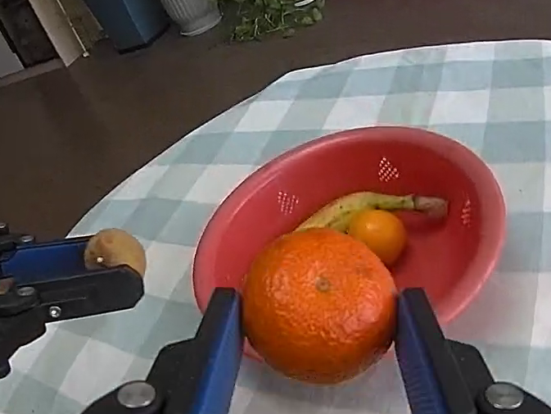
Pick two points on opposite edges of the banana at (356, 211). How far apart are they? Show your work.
True span ~ 9.6 cm
Edge pixels: (306, 219), (442, 198)
Span in pixels = sqrt((442 - 306)**2 + (219 - 198)**2) = 138 px
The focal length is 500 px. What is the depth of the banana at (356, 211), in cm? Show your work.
Depth = focal length * true span / span in pixels = 500 * 9.6 / 138 = 34.8 cm
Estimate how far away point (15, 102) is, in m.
2.807
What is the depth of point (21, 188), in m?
1.852
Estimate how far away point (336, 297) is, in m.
0.110
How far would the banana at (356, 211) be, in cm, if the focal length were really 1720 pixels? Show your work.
Depth = focal length * true span / span in pixels = 1720 * 9.6 / 138 = 119.7 cm
